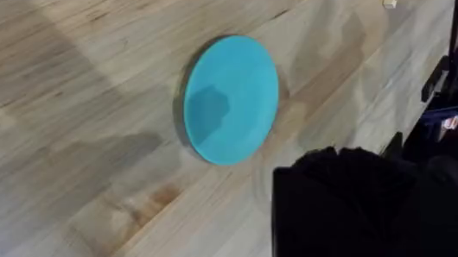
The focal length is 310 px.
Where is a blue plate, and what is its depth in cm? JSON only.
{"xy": [231, 98], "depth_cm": 27.9}
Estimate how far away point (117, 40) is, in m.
0.197
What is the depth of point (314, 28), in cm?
36.3
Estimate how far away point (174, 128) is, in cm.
24.5
